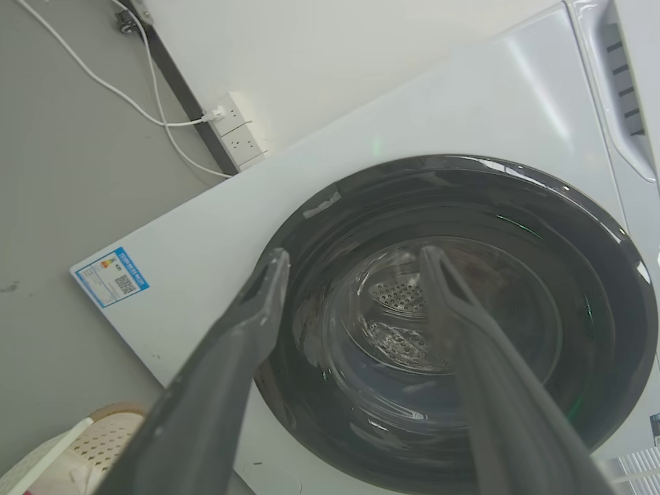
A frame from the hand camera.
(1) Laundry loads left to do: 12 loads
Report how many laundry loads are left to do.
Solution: 12 loads
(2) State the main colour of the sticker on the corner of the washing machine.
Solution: The sticker is mainly blue.
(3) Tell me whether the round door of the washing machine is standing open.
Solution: No, it's closed.
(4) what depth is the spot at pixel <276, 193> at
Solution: 0.416 m
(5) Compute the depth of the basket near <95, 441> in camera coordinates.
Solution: 0.461 m
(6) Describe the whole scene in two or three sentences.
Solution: A white front-loading washing machine with a large round dark door appears tilted in the view, with two dark gripper fingers in front of it. A white power strip with cables plugged in is near a pale wall, beside a grey floor. Part of a light-coloured perforated basket shows at the lower left.
